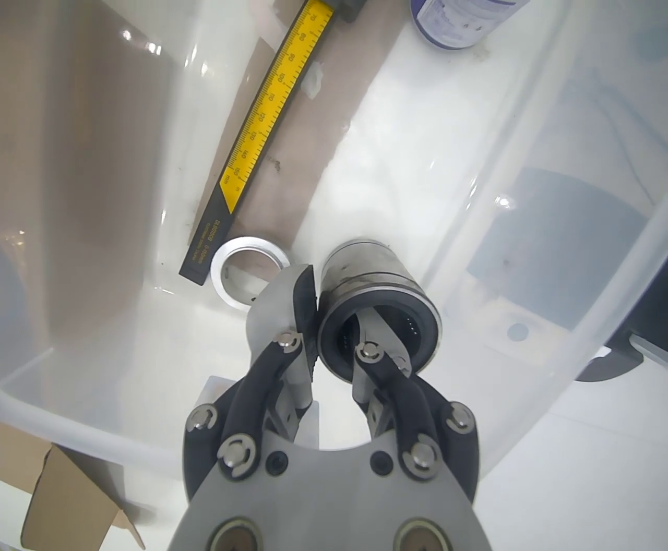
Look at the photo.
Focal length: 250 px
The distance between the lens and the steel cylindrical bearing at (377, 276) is 0.111 m.
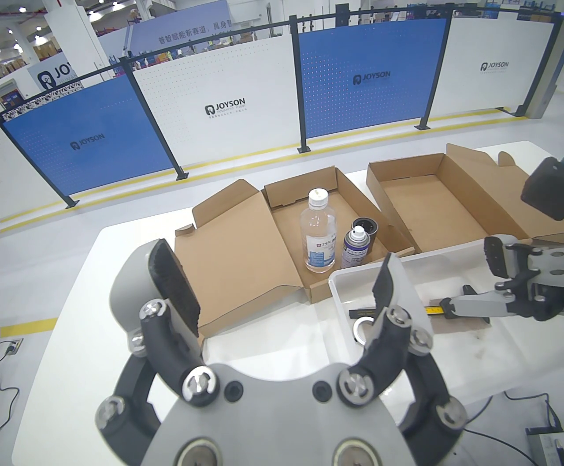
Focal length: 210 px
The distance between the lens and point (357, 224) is 0.436 m.
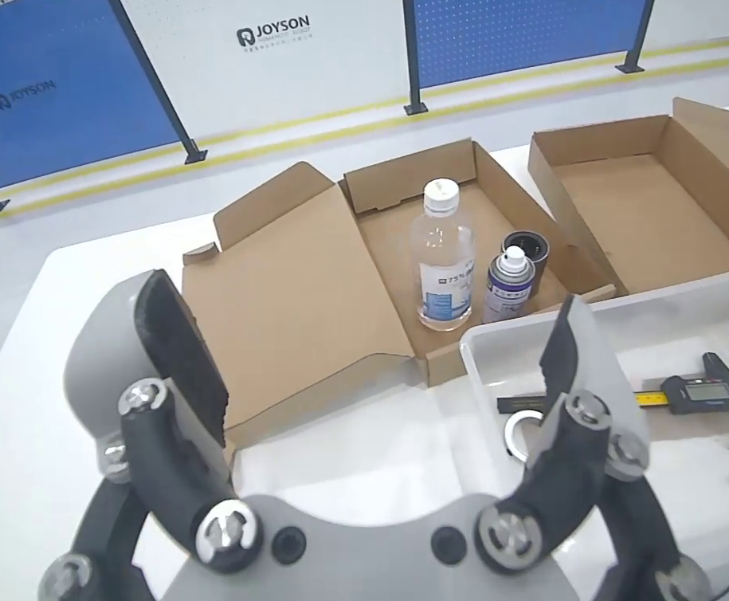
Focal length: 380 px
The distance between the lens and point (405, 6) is 1.967 m.
